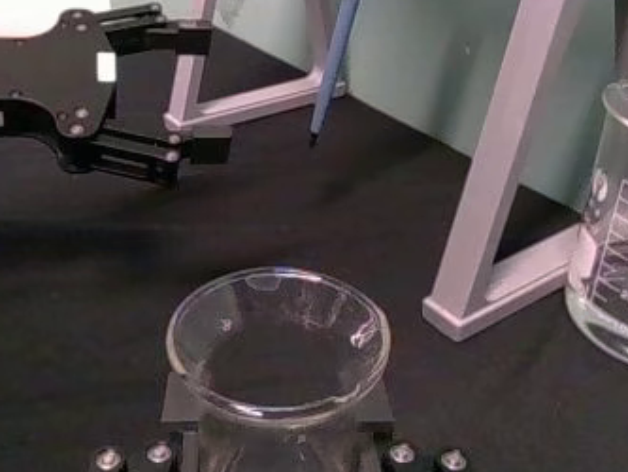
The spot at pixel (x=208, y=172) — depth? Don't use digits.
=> fifty-one centimetres
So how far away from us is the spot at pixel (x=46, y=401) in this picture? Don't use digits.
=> thirty-three centimetres
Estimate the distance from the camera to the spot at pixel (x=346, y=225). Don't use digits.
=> forty-seven centimetres
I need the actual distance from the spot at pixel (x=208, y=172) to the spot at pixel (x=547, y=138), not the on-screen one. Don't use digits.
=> twenty-three centimetres
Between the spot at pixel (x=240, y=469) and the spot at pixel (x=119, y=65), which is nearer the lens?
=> the spot at pixel (x=240, y=469)
